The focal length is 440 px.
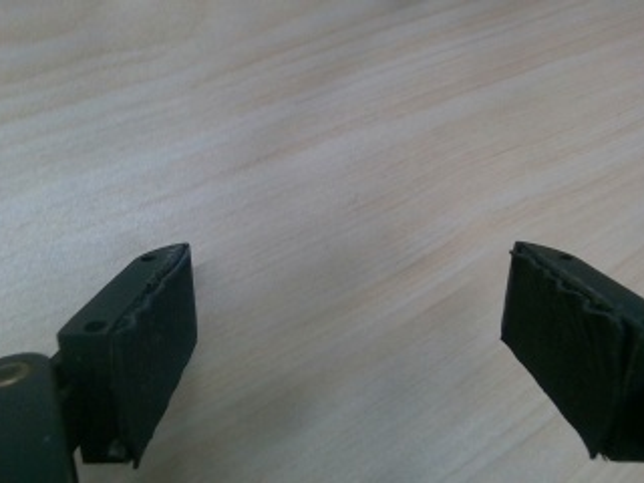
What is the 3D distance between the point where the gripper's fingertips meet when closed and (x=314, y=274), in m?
0.014

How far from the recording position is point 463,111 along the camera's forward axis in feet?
0.515

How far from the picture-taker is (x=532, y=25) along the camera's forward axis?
0.179 meters

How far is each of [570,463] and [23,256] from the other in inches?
6.66

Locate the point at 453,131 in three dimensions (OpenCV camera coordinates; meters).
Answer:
(0.046, -0.038, 0.154)

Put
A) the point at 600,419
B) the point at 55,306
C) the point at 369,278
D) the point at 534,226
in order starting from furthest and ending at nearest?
the point at 534,226
the point at 369,278
the point at 55,306
the point at 600,419

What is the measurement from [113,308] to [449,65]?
142 mm

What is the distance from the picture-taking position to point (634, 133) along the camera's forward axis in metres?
0.189

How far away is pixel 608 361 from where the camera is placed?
0.226 ft

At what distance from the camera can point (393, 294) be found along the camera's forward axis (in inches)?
5.21

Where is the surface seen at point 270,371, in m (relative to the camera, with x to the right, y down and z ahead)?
(-0.014, 0.034, 0.115)

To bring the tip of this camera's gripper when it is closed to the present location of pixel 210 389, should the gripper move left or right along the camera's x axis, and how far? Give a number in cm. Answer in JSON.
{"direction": "left", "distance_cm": 3.4}

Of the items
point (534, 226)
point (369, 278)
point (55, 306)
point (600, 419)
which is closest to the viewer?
point (600, 419)

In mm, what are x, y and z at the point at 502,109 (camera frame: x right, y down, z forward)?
(67, -49, 164)

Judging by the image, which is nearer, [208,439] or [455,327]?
[208,439]

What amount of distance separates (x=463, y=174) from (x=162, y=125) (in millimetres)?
99

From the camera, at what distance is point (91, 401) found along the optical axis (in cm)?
6.2

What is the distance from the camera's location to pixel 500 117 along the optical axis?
0.163 m

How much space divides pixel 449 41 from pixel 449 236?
74 millimetres

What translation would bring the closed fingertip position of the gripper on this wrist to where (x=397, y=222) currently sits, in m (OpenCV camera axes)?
(0.018, -0.014, 0.024)

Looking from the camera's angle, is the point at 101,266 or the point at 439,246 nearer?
the point at 101,266

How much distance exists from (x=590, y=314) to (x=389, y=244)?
0.068 metres

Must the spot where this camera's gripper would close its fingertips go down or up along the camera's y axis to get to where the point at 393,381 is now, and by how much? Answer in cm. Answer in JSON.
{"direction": "down", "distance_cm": 3.3}

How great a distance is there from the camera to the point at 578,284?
0.256ft

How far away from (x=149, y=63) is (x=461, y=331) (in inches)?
4.79

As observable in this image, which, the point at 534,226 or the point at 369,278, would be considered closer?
the point at 369,278

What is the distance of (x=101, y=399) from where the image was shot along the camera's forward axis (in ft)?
0.204
